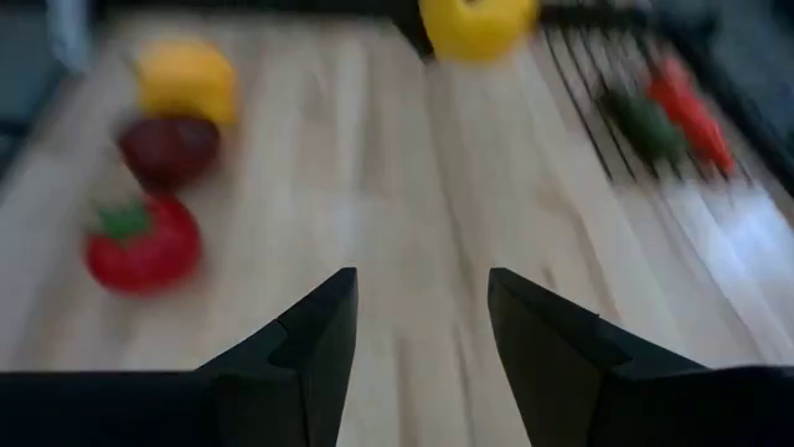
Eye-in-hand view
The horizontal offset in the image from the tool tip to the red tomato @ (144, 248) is 164 mm left.
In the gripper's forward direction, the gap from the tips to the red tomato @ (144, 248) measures 129 mm.
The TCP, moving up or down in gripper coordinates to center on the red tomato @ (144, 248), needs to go 47 mm down.
